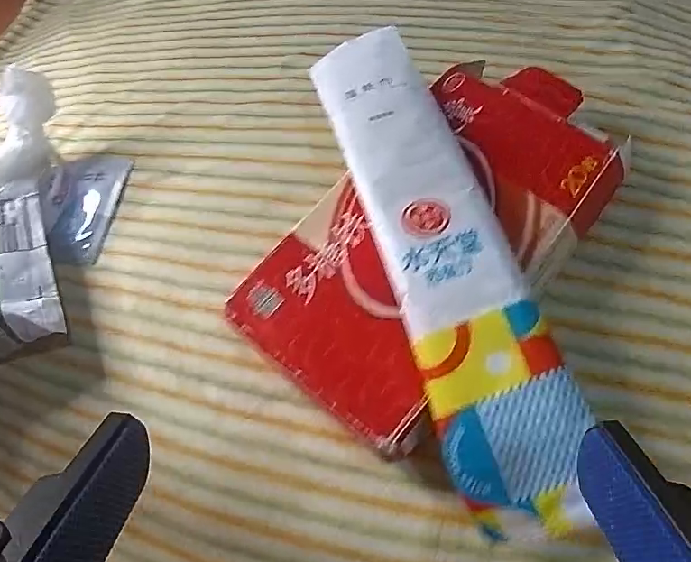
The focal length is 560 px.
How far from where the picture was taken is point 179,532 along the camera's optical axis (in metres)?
0.17

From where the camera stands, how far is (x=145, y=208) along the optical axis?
24.7 centimetres

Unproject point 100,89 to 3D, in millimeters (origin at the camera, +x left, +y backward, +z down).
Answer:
(150, -302, -115)

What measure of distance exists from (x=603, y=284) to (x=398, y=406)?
0.286 feet

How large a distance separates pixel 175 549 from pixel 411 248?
0.430 feet

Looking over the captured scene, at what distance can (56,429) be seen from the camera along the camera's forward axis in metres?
0.20

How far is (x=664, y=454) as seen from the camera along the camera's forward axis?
0.15 metres

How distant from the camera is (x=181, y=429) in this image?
19.2cm

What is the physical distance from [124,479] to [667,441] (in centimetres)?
15.7

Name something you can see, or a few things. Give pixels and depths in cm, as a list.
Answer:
- red box (345, 311): 17.9 cm
- white tube box (428, 248): 16.7 cm

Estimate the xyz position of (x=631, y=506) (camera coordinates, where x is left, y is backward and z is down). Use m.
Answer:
(-0.051, -0.085, 0.041)

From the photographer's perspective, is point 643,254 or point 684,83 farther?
point 684,83

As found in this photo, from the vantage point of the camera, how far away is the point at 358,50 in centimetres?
21.7

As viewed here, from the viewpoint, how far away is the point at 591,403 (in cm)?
16.5

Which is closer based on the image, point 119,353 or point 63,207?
point 119,353

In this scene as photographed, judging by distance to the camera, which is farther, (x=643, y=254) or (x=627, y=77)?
(x=627, y=77)

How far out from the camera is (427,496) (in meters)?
0.16

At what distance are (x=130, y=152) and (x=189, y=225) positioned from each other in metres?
0.07
